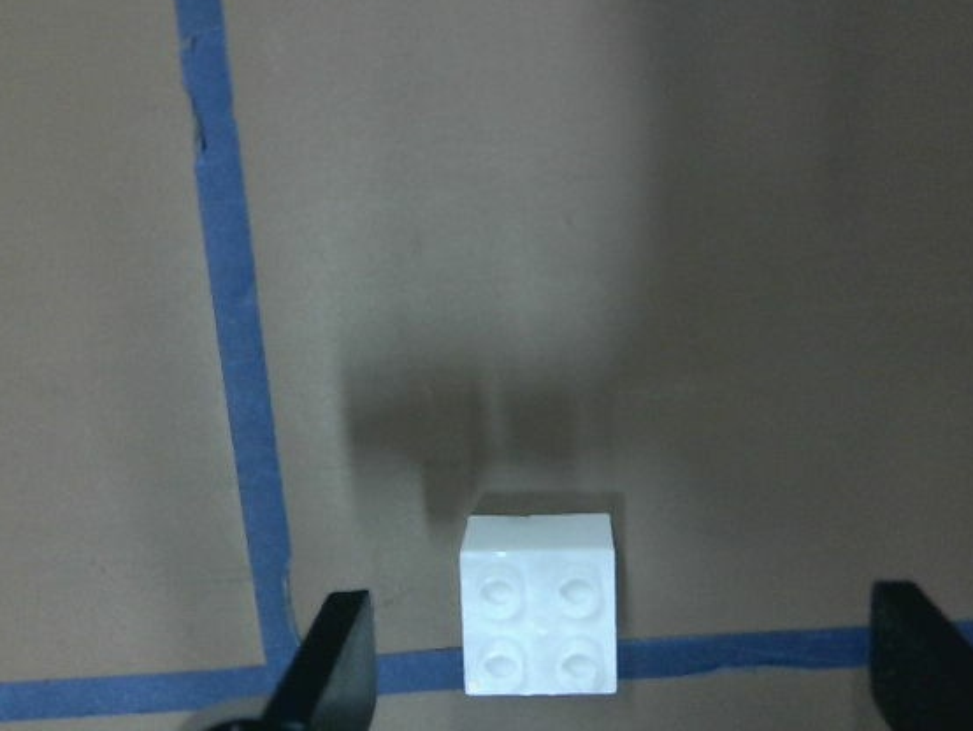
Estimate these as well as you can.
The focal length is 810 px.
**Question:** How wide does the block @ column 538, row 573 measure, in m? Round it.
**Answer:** around 0.03 m

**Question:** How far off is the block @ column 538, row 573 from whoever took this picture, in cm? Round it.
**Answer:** around 17 cm

